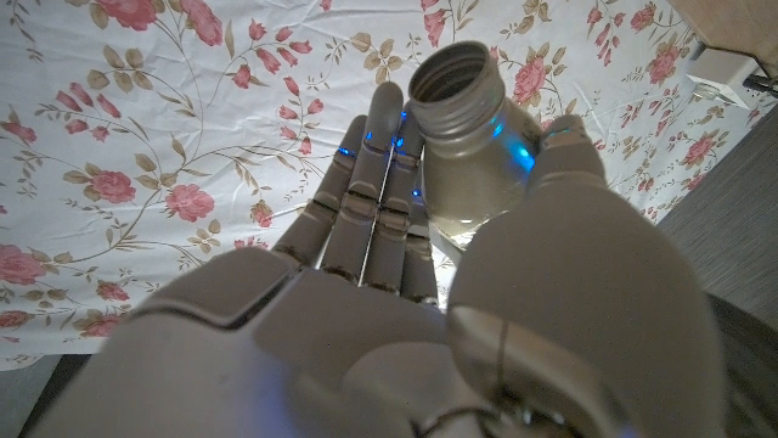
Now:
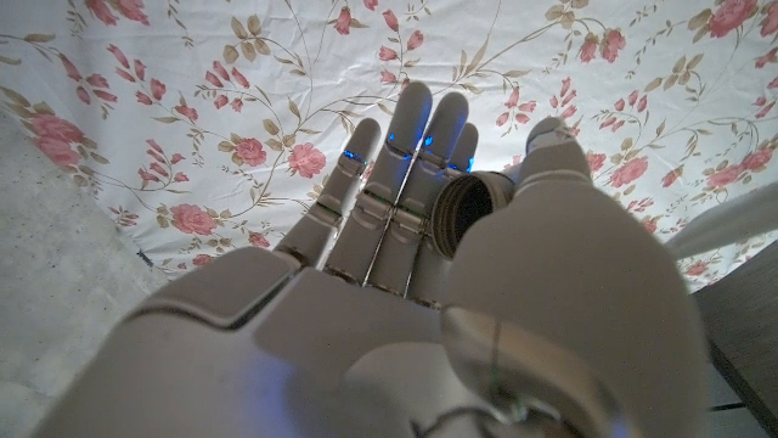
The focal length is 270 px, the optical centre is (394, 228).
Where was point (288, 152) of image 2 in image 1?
[166, 192]
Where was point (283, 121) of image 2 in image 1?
[163, 158]
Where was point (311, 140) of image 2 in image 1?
[198, 182]
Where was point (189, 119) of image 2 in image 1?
[20, 140]
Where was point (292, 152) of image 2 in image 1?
[171, 192]
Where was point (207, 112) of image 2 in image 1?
[52, 135]
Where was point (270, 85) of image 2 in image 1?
[149, 120]
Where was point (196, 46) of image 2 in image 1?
[47, 63]
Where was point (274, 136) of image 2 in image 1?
[148, 173]
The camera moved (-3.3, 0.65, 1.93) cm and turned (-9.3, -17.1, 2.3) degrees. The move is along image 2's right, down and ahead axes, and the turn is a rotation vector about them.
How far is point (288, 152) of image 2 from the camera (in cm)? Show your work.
Match in image 1: (166, 192)
Lens distortion: small
With the camera's turn undone = (166, 192) rotated by (9.3, 17.1, -2.3) degrees = (273, 163)
Disparity in x = 273 - 288 = -15 px
Pixels from centre = 273 - 394 = -121 px
Depth = (focal length * move right - pixels from centre * move ahead) / disparity = (270 * (-3.3) - (-121) * 1.93) / (-15) = (-891 - (-233.53)) / (-15) = -657.47 / (-15) = 43.8 cm
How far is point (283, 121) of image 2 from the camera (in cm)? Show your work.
Match in image 1: (163, 158)
Lens distortion: small, but non-square pixels can throw off triangulation
Depth ≈ 40.7 cm
